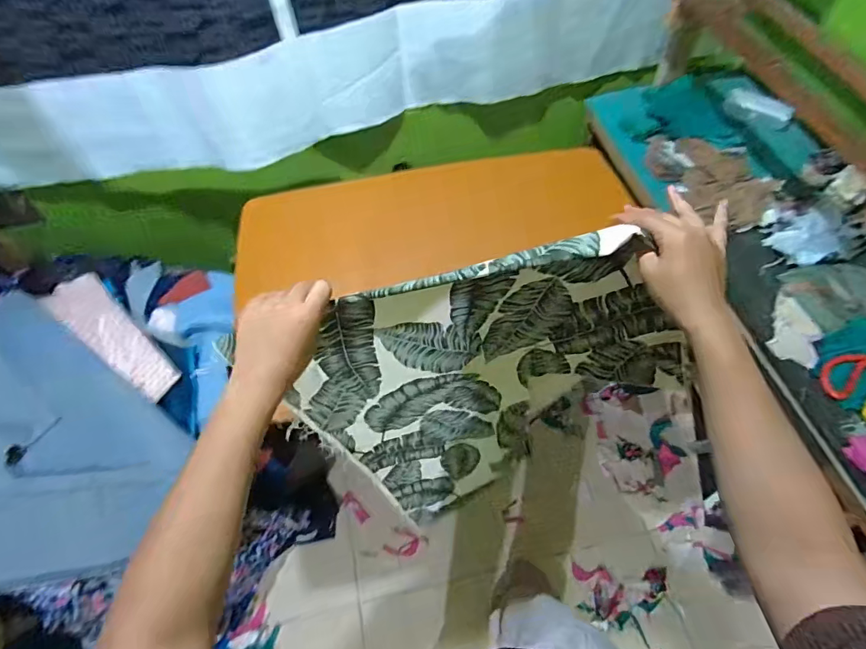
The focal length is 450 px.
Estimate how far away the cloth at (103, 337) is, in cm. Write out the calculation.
Endpoints: (61, 282), (169, 390)
Physical size ≈ 28.8 cm
Size in the image = √((169 − 61)² + (390 − 282)²) = 153 px
Depth = focal length × physical size / size in the image = 450 × 28.8 / 153 = 84.7 cm
